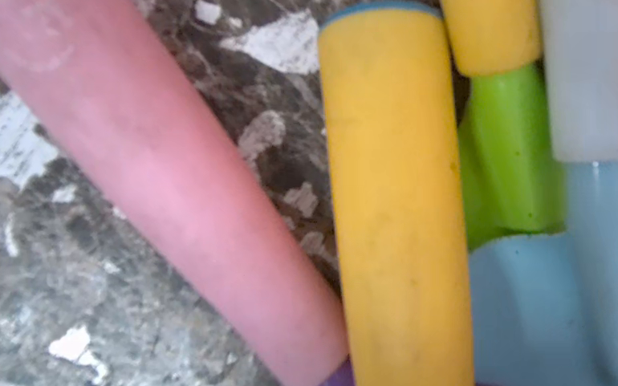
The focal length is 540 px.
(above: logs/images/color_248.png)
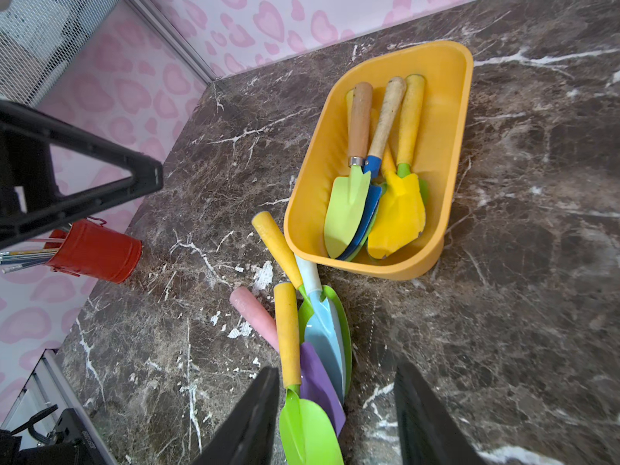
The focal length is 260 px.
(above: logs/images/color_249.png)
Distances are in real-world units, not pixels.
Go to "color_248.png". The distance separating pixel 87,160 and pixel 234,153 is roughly 1in.
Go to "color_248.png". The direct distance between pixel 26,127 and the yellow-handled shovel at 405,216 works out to 3in.
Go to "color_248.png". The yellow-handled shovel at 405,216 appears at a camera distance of 3in.
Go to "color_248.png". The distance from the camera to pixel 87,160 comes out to 4in.
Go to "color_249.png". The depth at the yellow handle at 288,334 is 11in.
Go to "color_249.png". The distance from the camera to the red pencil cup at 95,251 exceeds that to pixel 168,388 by 5in.
